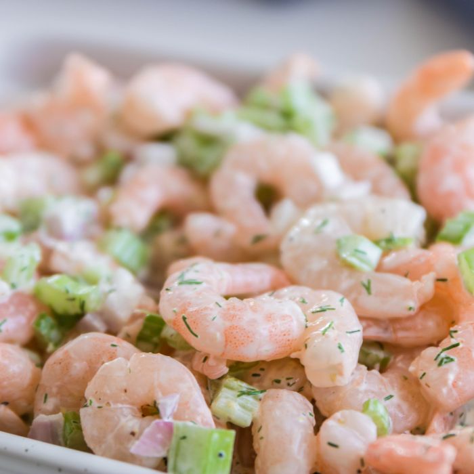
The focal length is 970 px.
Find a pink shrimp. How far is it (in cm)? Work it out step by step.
Pixel: (130, 398)
Edge pixels: (82, 431), (192, 375)
Size in the image = sqrt((192 - 82)^2 + (431 - 375)^2) = 123 px
True size: about 3.1 cm
Distance from the camera = focal length * true size / size in the image = 970 * 3.1 / 123 = 24.4 cm
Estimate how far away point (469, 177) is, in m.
0.30
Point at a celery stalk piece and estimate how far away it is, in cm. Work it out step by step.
Pixel: (68, 297)
Edge pixels: (34, 287), (99, 306)
Size in the image = sqrt((99 - 34)^2 + (306 - 287)^2) = 68 px
True size: about 2.0 cm
Distance from the camera = focal length * true size / size in the image = 970 * 2.0 / 68 = 28.5 cm
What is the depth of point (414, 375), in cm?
25.7
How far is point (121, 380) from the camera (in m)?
0.25
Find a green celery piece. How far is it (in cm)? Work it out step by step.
Pixel: (235, 402)
Edge pixels: (221, 381), (250, 424)
Size in the image = sqrt((250 - 221)^2 + (424 - 381)^2) = 52 px
True size: about 1.3 cm
Distance from the camera = focal length * true size / size in the image = 970 * 1.3 / 52 = 24.2 cm
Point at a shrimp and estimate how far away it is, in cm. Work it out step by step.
Pixel: (345, 279)
Edge pixels: (292, 227), (433, 287)
Size in the image = sqrt((433 - 292)^2 + (287 - 227)^2) = 153 px
True size: about 4.5 cm
Distance from the camera = focal length * true size / size in the image = 970 * 4.5 / 153 = 28.5 cm
